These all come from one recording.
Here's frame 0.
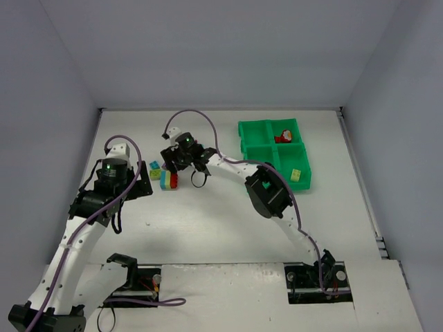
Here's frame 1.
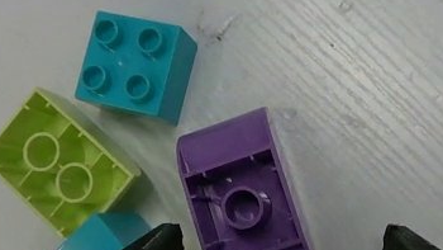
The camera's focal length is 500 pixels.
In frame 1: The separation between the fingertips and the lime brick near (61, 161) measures 0.08 meters.
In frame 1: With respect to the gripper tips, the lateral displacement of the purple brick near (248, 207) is 0.01 meters to the left.
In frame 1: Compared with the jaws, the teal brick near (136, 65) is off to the left.
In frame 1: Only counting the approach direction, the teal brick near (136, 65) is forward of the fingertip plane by 0.05 meters.
